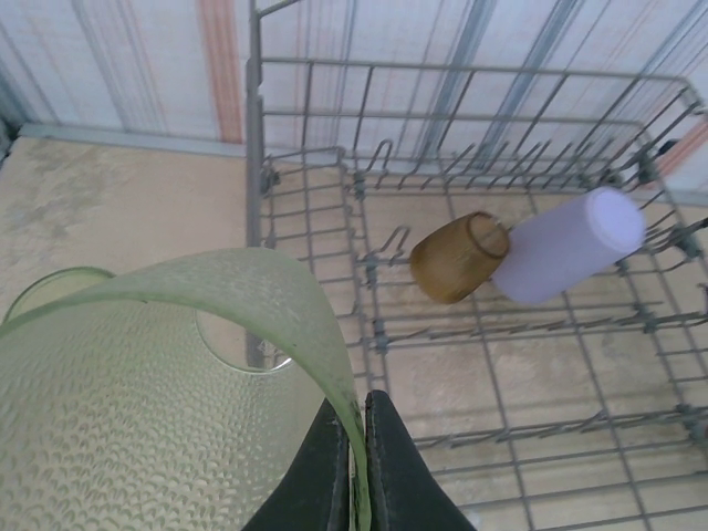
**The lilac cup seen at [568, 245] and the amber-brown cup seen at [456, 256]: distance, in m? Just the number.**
0.10

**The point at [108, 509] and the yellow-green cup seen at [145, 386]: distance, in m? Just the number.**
0.03

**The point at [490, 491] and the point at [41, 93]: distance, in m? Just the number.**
0.68

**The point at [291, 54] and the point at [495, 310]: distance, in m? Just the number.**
0.37

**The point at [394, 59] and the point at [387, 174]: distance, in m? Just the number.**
0.14

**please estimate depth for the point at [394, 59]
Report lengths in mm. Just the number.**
482

